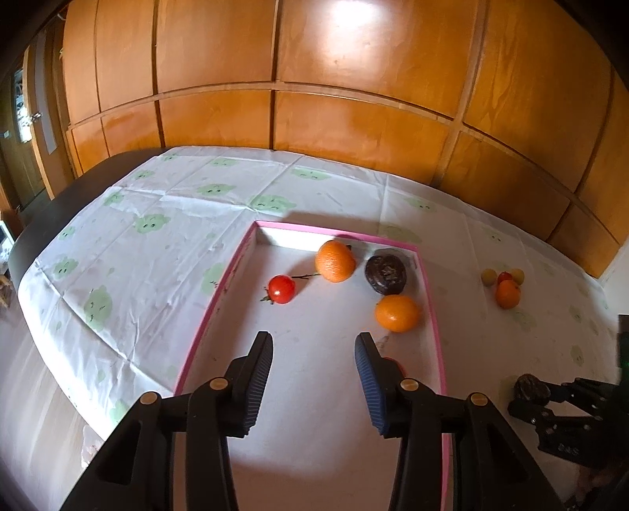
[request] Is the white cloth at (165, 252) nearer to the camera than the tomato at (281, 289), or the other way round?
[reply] the tomato
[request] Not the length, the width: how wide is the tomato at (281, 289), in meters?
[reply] 0.025 metres
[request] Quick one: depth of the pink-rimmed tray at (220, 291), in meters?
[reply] 0.194 metres
